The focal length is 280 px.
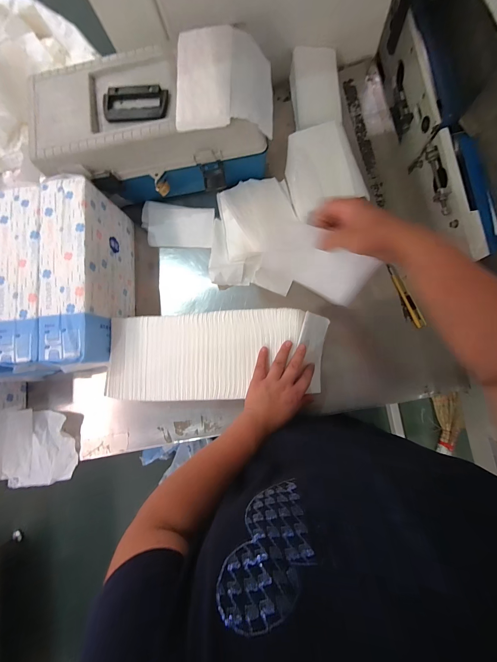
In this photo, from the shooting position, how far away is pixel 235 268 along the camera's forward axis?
57.2 cm

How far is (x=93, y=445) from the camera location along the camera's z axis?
59.1cm

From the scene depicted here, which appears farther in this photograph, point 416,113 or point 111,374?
point 416,113

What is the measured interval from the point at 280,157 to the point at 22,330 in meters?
0.604

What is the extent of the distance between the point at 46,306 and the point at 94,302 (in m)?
0.078

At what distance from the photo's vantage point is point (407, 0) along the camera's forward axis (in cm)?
58.1

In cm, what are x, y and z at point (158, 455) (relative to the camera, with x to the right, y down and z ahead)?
(-38.9, 54.0, 121.6)

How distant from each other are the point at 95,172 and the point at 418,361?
696mm

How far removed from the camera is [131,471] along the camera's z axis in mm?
1644

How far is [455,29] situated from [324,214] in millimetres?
530

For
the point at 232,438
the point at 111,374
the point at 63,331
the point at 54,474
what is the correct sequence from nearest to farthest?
the point at 232,438 < the point at 63,331 < the point at 111,374 < the point at 54,474

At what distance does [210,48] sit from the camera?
0.428 metres

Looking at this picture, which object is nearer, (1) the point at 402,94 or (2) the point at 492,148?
(2) the point at 492,148

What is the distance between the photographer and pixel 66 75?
48.0 centimetres

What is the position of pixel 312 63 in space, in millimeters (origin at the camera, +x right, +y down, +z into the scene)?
(127, -527, 552)

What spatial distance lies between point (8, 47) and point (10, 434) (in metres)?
1.462

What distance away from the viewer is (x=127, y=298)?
0.588m

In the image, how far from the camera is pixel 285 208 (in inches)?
22.80

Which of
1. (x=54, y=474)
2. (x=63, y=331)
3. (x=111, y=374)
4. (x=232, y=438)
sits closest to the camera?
(x=232, y=438)

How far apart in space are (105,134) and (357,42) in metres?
0.516

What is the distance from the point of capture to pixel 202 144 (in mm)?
478

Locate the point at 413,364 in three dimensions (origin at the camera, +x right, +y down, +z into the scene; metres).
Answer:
(0.323, 0.066, 0.549)
